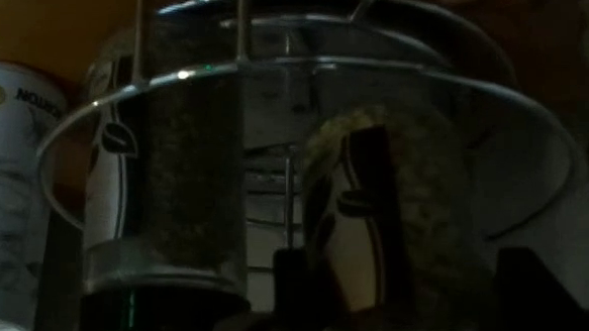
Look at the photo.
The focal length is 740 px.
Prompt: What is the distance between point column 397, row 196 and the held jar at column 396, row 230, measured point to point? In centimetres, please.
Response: 1.0 centimetres

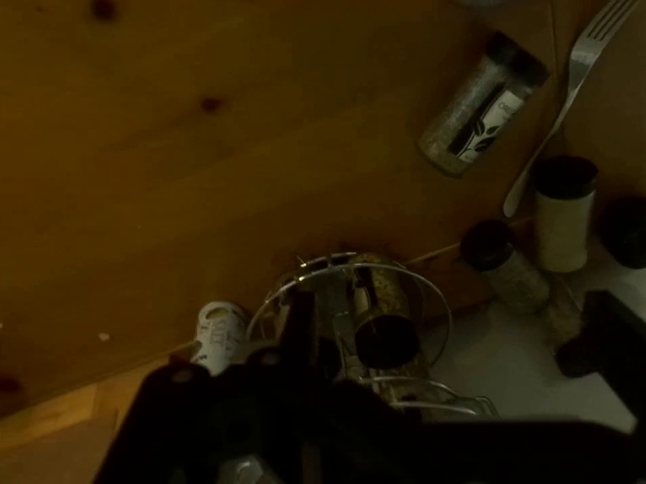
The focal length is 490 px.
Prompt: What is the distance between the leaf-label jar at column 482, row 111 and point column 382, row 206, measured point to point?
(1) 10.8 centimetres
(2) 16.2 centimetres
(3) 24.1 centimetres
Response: 1

